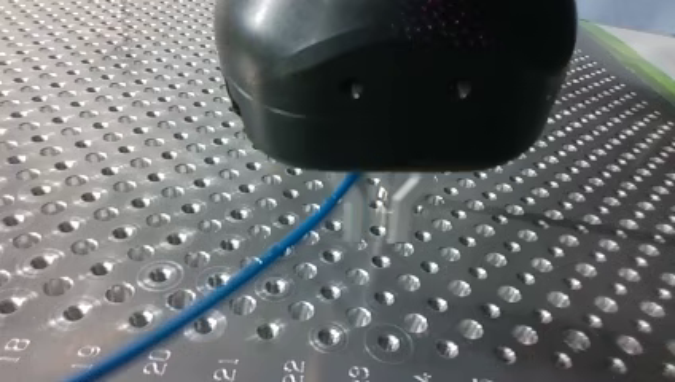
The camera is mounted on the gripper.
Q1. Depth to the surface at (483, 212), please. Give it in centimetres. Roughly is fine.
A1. 23

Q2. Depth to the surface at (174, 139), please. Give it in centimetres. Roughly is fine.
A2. 25

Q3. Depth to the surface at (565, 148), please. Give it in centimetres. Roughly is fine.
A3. 31

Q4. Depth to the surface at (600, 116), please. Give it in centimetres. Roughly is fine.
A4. 36

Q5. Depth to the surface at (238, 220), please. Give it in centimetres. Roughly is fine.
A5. 20

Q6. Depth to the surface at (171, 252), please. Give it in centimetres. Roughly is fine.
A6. 18

